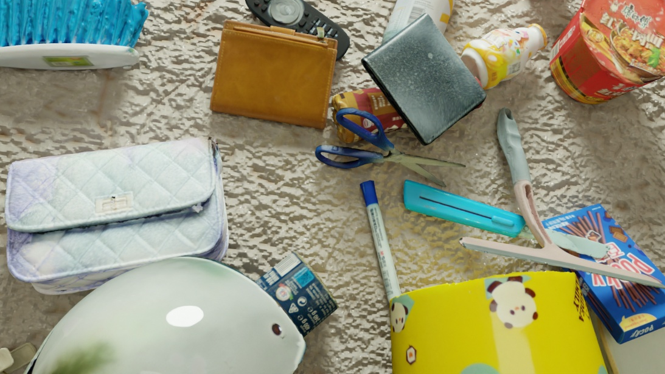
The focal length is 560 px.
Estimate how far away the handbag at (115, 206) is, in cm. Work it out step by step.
Edges: (6, 233), (225, 205)
Real span parallel to the image plane: about 21.7 cm
Span in the image = sqrt((225 - 6)^2 + (233 - 205)^2) = 221 px
Depth = focal length * real span / span in the image = 560 * 21.7 / 221 = 55.0 cm
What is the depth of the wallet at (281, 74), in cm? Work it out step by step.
Edges: (216, 63), (332, 82)
Real span parallel to the image plane: about 13.3 cm
Span in the image = sqrt((332 - 216)^2 + (82 - 63)^2) = 118 px
Depth = focal length * real span / span in the image = 560 * 13.3 / 118 = 63.1 cm
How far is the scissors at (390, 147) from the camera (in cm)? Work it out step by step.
Edges: (340, 125), (445, 184)
Real span parallel to the image plane: about 13.2 cm
Span in the image = sqrt((445 - 340)^2 + (184 - 125)^2) = 120 px
Depth = focal length * real span / span in the image = 560 * 13.2 / 120 = 61.6 cm
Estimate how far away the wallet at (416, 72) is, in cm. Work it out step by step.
Edges: (393, 36), (457, 122)
Real span parallel to the image plane: about 11.8 cm
Span in the image = sqrt((457 - 393)^2 + (122 - 36)^2) = 107 px
Depth = focal length * real span / span in the image = 560 * 11.8 / 107 = 61.8 cm
